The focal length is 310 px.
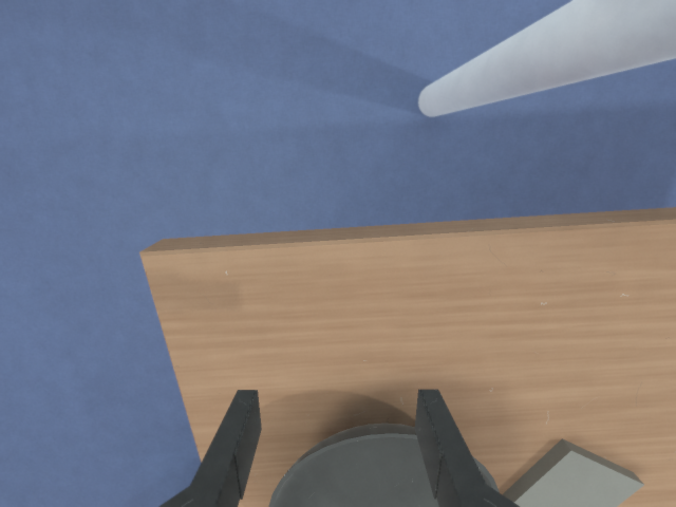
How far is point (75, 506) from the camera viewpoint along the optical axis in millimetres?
1542

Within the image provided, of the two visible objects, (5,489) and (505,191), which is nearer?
(505,191)

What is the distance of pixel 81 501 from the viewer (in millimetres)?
1530

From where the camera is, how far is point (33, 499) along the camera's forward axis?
1521mm

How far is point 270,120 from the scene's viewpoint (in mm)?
959

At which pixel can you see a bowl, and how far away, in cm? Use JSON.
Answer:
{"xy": [362, 471], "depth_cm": 23.4}

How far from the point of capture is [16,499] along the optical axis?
4.985 ft

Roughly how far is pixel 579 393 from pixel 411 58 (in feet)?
3.14

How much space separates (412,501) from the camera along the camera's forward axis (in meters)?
0.24

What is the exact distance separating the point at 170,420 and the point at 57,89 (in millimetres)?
1295

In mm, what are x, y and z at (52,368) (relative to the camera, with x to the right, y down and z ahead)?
(-1152, 462, 1261)

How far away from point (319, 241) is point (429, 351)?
102 mm

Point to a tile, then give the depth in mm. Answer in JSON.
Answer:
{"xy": [574, 481], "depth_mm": 232}

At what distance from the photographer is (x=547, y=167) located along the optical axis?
1.01 m

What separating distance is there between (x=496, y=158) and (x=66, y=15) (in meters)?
1.32

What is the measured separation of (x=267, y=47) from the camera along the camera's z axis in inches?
35.14

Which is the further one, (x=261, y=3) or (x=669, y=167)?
(x=669, y=167)

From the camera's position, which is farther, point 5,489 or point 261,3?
point 5,489

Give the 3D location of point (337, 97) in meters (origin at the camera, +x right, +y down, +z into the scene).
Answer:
(-0.002, -0.468, 0.939)
